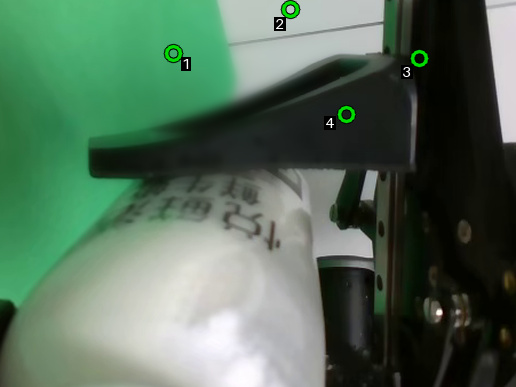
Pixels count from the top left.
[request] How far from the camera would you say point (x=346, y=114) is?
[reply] About 16.1 cm.
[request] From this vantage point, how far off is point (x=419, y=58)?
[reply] About 18.2 cm.
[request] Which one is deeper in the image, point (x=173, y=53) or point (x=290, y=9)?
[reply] Point (x=290, y=9).
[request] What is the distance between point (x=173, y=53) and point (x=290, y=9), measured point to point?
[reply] About 17.2 cm.
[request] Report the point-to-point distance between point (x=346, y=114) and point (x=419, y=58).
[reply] About 3.5 cm.
